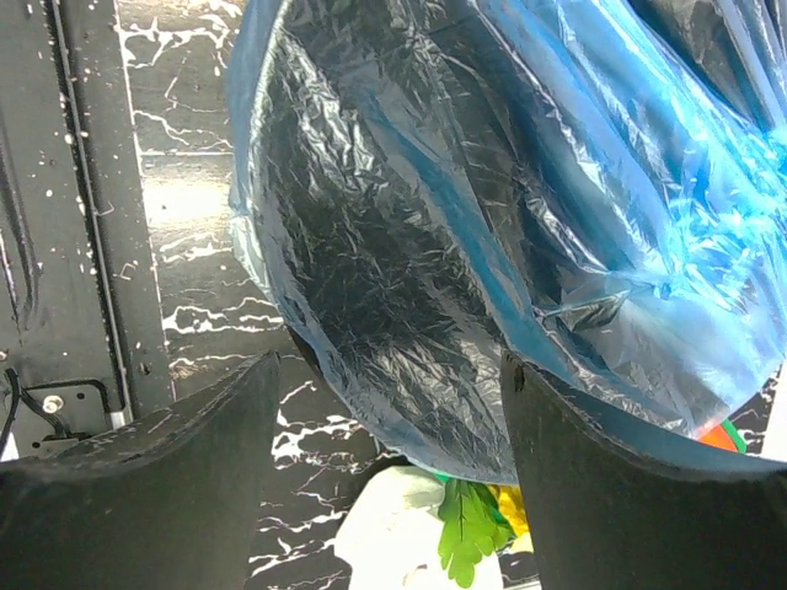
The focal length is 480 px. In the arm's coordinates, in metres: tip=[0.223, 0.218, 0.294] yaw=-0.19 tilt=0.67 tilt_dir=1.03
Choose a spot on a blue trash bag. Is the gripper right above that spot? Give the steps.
Blue trash bag: at (517, 184)
Where the gripper would land: (311, 244)
Offset right in the picture ≈ 0.047 m
Offset up in the picture ≈ 0.053 m
Picture right, in the arm's axes = (cos(yaw), sin(yaw)) = (cos(-0.19), sin(-0.19)) = (0.982, -0.189)
Picture up, in the arm's axes = (-sin(yaw), cos(yaw)) = (0.189, 0.982)
Move = offset right × picture right + offset up × picture up = 0.047 × (0.982, -0.189) + 0.053 × (0.189, 0.982) = (0.056, 0.043) m
Goal = tip + move = (0.223, 0.218) + (0.056, 0.043) = (0.279, 0.261) m
Distance to move = √(0.056² + 0.043²) = 0.071 m
Lined up (within 0.02 m)? 0.071 ≥ 0.02, so no
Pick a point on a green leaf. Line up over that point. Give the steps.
Green leaf: at (467, 535)
Where the gripper would land: (311, 244)
Offset right in the picture ≈ 0.106 m
Offset up in the picture ≈ -0.232 m
Picture right, in the arm's axes = (cos(yaw), sin(yaw)) = (cos(-0.19), sin(-0.19)) = (0.982, -0.189)
Picture up, in the arm's axes = (-sin(yaw), cos(yaw)) = (0.189, 0.982)
Move = offset right × picture right + offset up × picture up = 0.106 × (0.982, -0.189) + (-0.232) × (0.189, 0.982) = (0.060, -0.248) m
Goal = tip + move = (0.223, 0.218) + (0.060, -0.248) = (0.283, -0.030) m
Distance to move = √(0.060² + (-0.248)²) = 0.255 m
Lined up before the move (within 0.02 m)? 0.255 ≥ 0.02, so no
